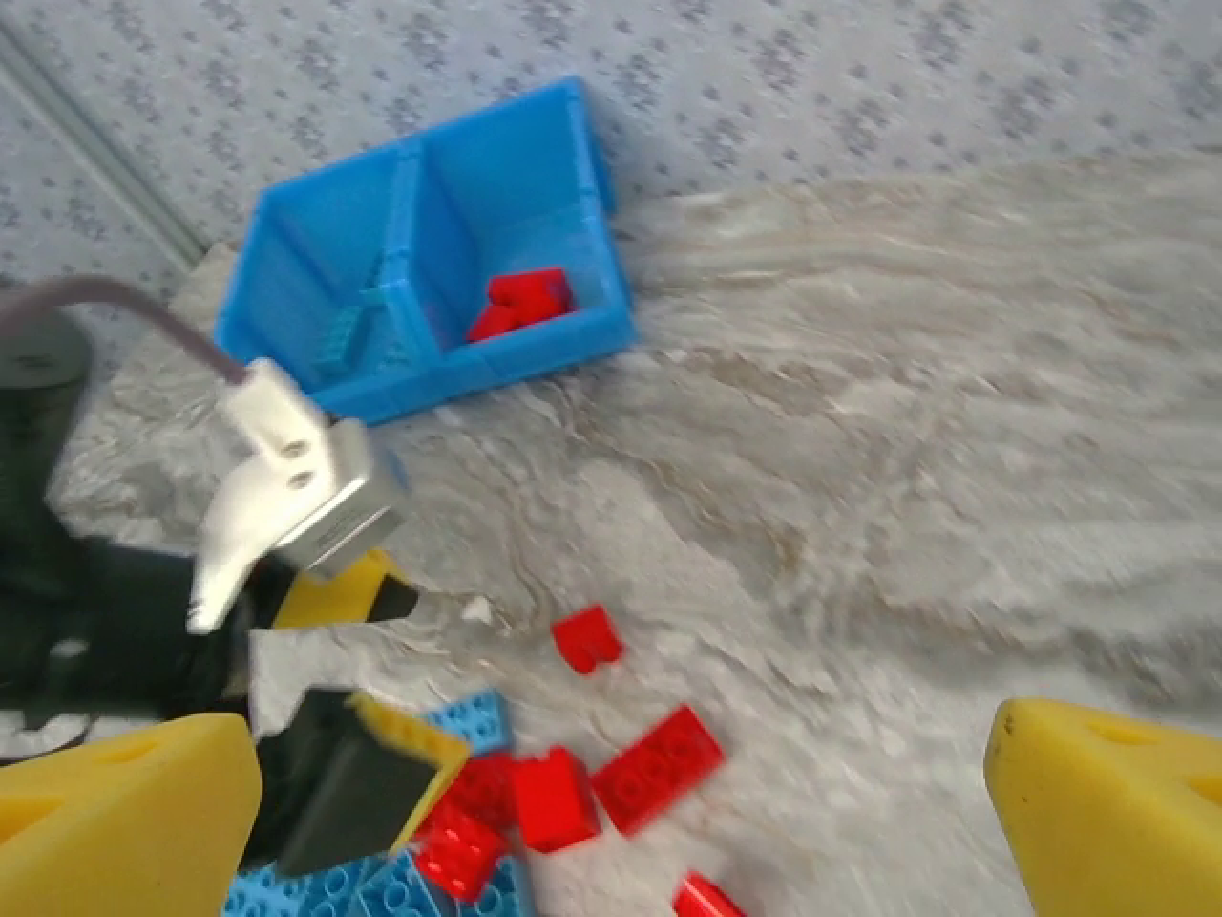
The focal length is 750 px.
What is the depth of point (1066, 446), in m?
0.429
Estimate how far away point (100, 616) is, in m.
0.225
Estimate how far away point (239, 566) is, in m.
0.236
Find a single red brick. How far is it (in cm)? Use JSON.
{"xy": [587, 639], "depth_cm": 41.8}
